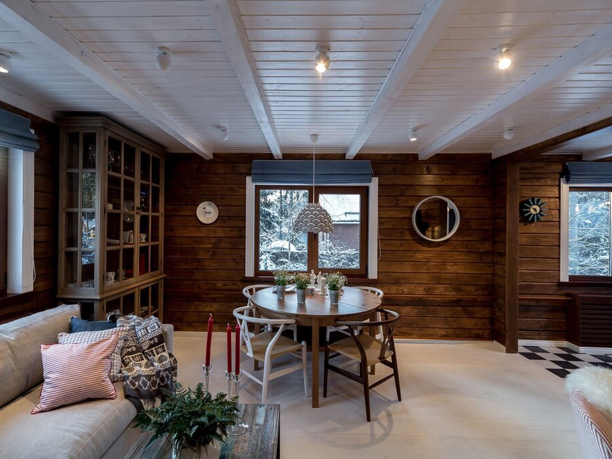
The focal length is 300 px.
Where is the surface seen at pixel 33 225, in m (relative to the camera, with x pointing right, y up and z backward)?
(-2.22, 0.03, -2.36)

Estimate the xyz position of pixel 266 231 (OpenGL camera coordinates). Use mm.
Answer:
(-541, -29, -4019)

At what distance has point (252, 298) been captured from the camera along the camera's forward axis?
2.98 m

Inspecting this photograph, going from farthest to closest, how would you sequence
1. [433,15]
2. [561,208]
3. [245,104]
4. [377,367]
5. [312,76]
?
1. [561,208]
2. [377,367]
3. [245,104]
4. [312,76]
5. [433,15]

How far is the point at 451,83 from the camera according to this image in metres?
2.08

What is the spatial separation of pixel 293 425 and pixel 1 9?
2829 mm

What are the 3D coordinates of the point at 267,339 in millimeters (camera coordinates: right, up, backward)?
(-358, -1005, -2748)

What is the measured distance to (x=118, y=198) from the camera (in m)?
2.88

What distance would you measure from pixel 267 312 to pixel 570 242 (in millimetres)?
3942

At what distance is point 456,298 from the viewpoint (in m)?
3.89

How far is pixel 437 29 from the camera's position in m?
1.39

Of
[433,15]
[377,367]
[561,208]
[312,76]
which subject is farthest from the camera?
[561,208]

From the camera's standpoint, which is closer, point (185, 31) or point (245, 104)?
point (185, 31)

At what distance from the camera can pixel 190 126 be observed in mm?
2924

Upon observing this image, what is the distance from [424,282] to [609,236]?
7.72 ft

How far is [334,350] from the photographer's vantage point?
8.41 feet

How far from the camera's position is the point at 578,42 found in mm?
1637

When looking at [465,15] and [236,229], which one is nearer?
[465,15]

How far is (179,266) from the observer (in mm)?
3870

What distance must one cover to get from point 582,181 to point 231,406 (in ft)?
15.2

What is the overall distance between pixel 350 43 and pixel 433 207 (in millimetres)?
2786

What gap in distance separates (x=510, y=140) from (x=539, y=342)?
8.24 feet

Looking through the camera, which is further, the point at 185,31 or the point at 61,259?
the point at 61,259
